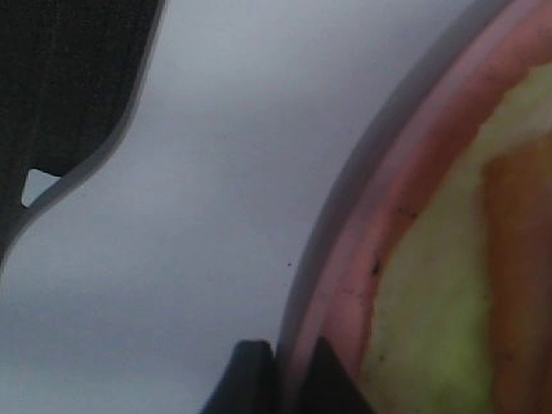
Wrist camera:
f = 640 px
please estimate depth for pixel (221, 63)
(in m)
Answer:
0.204 m
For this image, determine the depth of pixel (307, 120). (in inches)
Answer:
8.6 in
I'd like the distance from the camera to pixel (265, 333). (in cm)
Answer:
24.9 cm
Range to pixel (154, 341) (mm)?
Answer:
238 mm
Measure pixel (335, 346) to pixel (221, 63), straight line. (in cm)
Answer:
11.5 cm
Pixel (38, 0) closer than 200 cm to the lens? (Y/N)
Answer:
Y
